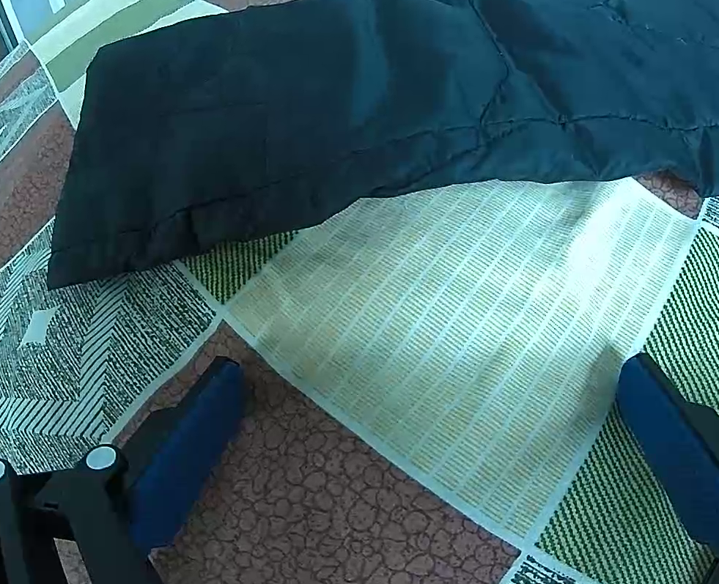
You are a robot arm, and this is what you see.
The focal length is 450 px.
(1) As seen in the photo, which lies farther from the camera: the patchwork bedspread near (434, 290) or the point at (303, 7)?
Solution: The point at (303, 7).
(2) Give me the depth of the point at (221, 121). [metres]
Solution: 0.133 m.
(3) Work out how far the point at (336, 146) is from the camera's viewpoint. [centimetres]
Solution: Roughly 12.0 cm from the viewpoint.
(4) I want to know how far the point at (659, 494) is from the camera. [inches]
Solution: 3.2 in or so.
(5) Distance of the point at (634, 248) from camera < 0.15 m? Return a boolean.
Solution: True
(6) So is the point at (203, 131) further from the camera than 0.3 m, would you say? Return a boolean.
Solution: False
